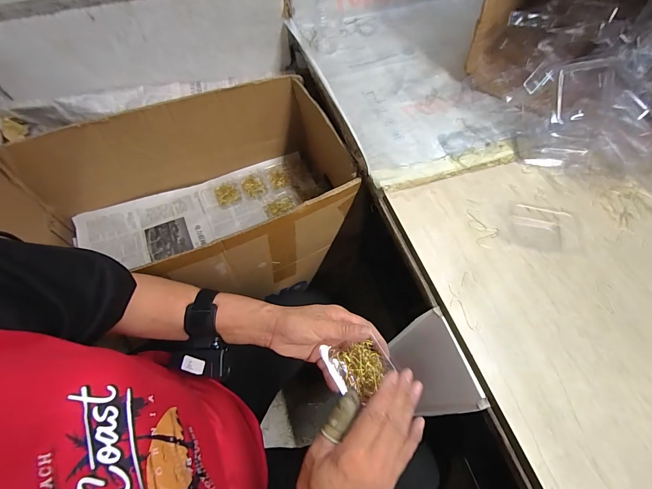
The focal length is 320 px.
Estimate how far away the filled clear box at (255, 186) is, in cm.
80.6
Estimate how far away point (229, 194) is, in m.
0.796
